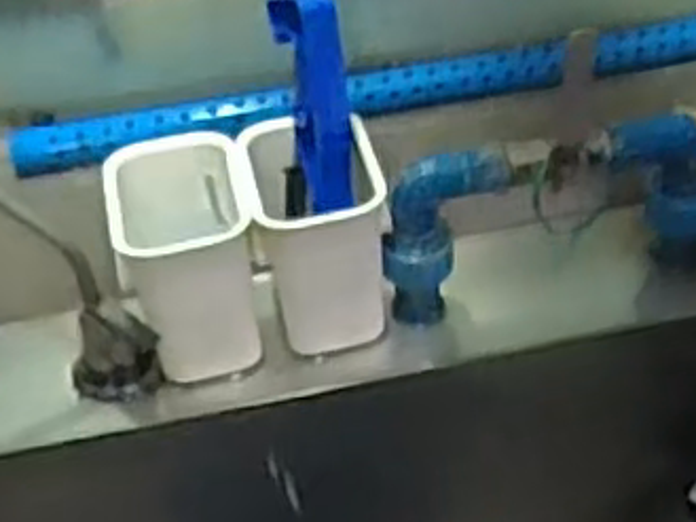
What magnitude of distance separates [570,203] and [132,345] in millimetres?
252

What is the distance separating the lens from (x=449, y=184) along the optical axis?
0.683m

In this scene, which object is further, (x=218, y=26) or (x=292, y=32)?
(x=218, y=26)

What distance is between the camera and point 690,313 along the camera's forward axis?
30.72 inches

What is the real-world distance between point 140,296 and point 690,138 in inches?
12.31

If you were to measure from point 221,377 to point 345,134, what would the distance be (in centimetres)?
16.6

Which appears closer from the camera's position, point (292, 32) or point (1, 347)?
point (292, 32)

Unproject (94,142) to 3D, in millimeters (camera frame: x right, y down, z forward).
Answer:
(-147, -70, 760)

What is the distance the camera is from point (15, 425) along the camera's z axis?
73.5cm

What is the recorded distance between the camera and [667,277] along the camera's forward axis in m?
0.767

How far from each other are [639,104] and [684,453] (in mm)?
225

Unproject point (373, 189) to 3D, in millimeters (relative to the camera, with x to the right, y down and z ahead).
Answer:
(14, -39, 683)

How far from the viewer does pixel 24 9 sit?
738 mm

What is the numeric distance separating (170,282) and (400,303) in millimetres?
140

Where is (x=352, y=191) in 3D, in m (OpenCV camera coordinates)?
(0.003, -0.038, 0.685)

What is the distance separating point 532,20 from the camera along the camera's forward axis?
2.589ft

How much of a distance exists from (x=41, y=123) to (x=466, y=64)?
25.7 centimetres

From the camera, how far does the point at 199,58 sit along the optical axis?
80.1 centimetres

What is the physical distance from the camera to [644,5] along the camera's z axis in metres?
0.780

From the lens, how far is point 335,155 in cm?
67.5
